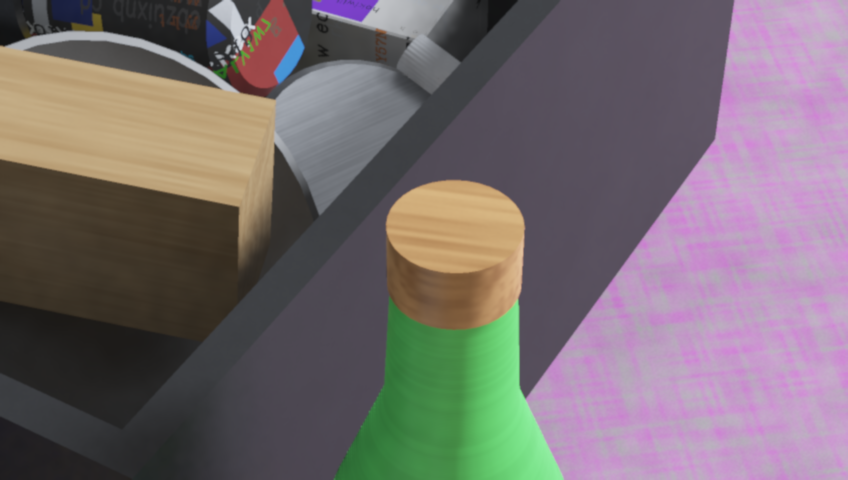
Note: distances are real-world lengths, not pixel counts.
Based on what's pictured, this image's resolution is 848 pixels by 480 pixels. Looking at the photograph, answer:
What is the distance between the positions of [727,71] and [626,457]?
23.0 centimetres

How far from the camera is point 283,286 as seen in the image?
0.494 metres

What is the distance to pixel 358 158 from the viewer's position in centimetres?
69.3

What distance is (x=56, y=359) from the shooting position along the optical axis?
2.019ft

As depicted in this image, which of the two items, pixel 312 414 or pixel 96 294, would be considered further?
pixel 96 294

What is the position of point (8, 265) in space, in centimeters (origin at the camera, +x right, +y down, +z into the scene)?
(-12.5, 0.8, 58.3)

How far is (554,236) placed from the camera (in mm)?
661

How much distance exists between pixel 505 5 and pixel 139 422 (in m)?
0.386

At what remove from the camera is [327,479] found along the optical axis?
0.554m

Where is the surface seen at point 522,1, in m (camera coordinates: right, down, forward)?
(0.030, -0.072, 0.586)

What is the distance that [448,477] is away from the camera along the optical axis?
448 mm

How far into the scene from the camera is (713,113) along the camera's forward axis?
31.04 inches

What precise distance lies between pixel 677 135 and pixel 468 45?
0.303 ft

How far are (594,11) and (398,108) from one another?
0.112m

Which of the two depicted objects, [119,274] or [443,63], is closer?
[119,274]

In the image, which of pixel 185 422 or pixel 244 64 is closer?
pixel 185 422

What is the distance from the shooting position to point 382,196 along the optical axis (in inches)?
20.47
